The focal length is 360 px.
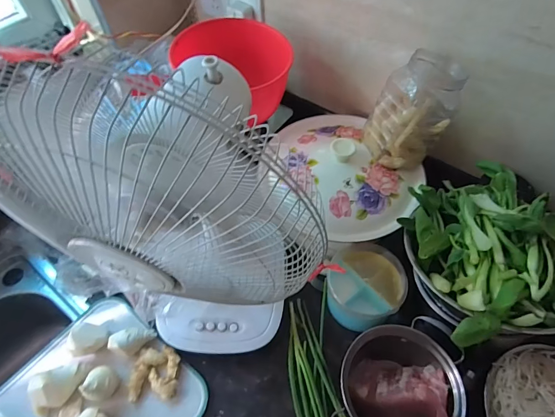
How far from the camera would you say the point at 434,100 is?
1.875ft

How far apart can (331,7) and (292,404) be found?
65.1 cm

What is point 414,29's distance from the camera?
21.59 inches

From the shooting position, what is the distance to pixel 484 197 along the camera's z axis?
0.49 meters

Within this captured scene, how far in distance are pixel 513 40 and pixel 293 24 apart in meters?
0.38

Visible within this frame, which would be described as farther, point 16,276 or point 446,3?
point 16,276

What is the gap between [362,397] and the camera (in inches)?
19.68

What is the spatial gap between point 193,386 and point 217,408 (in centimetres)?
5.0

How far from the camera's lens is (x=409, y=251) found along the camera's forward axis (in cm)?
47.7

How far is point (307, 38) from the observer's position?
0.69 m

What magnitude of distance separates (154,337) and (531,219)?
563mm

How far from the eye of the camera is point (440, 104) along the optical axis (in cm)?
56.5

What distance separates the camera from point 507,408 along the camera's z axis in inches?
18.67

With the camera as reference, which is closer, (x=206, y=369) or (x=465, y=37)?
(x=465, y=37)

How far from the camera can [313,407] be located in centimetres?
53.3

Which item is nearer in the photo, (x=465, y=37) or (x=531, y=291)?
(x=531, y=291)

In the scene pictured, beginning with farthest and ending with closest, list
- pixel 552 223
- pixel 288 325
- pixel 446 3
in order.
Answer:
pixel 288 325 → pixel 446 3 → pixel 552 223

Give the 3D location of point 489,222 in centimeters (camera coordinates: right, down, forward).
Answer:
(27.3, 1.8, 45.7)

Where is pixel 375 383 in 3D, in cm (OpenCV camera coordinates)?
(14.1, 24.9, 51.0)

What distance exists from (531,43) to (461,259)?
0.978 feet

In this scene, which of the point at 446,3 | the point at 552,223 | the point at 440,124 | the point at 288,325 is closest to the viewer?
the point at 552,223

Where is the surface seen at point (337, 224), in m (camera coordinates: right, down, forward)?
(0.093, 0.024, 0.552)

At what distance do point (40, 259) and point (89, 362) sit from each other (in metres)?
0.24
